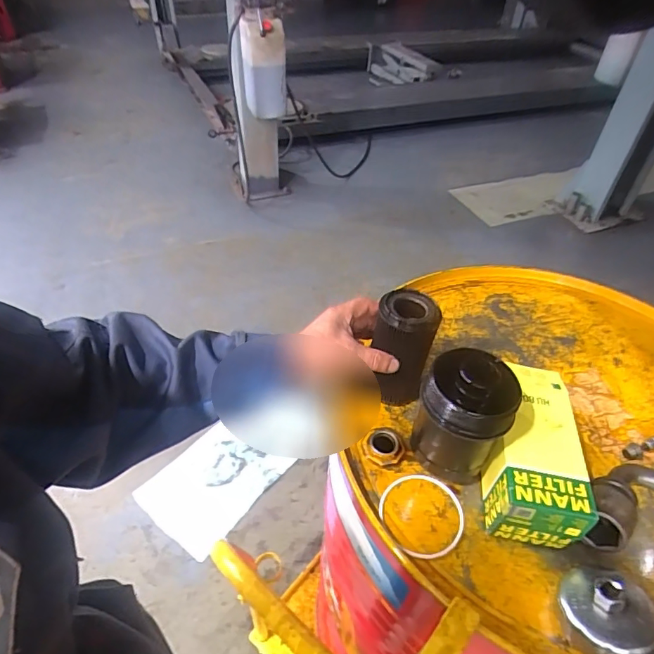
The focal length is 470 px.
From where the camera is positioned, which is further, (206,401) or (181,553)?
(181,553)

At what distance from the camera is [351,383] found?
568 millimetres

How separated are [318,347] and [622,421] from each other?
395mm

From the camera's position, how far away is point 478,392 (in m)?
0.434

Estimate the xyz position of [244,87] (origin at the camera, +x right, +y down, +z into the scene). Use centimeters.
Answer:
(-37.2, -107.9, 213.6)

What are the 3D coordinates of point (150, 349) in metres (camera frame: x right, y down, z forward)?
(-0.169, 0.021, 0.454)

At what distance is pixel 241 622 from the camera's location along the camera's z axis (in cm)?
119.4

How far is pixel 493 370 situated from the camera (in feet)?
1.430

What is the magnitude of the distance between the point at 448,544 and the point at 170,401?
0.303 m

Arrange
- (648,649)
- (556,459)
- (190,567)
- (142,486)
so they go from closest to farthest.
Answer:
(648,649)
(556,459)
(190,567)
(142,486)

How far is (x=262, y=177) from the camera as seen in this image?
263.2 cm

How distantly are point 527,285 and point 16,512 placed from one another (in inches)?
28.76

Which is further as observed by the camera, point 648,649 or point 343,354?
point 343,354

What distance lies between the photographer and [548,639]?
41.7 centimetres

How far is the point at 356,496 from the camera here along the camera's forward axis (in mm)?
490

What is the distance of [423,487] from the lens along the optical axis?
20.25 inches

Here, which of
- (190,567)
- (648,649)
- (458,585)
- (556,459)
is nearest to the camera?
(648,649)

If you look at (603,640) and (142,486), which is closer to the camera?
(603,640)

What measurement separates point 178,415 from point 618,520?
42.7 centimetres

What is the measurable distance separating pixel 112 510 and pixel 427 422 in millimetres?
1188

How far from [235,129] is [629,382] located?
2.314 m

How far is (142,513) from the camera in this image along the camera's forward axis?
1380 mm

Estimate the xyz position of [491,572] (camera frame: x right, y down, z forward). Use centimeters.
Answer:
(15.8, 23.6, 45.5)
